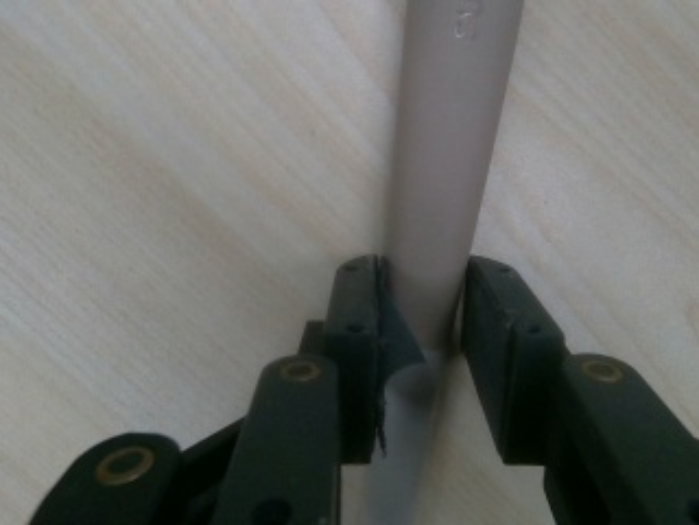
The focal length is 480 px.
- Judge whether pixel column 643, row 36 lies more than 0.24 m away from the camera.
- No.
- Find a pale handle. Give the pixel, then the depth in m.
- column 444, row 143, 0.08 m
